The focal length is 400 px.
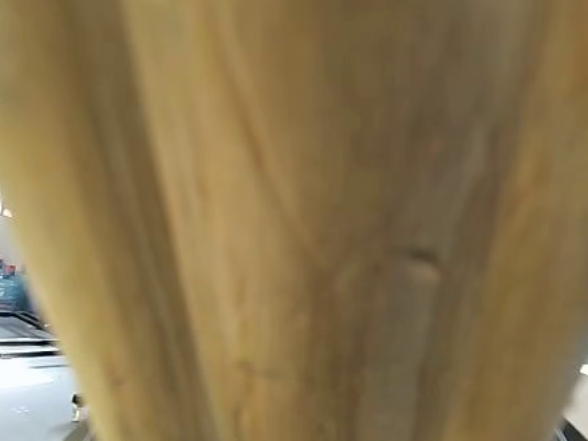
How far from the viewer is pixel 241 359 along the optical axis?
0.144 ft

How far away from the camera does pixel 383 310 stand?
4.1cm

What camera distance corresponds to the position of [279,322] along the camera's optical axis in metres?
0.043

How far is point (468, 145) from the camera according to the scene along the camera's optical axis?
0.124ft

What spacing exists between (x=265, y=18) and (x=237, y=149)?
0.036ft

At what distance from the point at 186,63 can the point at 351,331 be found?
29mm

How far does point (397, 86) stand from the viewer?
3.7 centimetres

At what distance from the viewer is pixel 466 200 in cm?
3.9

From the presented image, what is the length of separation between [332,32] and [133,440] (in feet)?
0.161

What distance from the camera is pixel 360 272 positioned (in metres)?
0.041

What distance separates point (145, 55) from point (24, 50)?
0.011 meters

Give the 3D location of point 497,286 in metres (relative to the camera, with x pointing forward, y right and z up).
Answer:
(0.040, 0.021, -0.007)

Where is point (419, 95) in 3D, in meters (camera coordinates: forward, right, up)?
(0.037, 0.011, 0.011)

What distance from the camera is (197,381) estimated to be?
0.045m

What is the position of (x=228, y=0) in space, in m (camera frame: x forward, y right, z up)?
(0.038, -0.005, 0.018)

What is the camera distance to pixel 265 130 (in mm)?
39

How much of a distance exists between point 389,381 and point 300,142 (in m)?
0.027
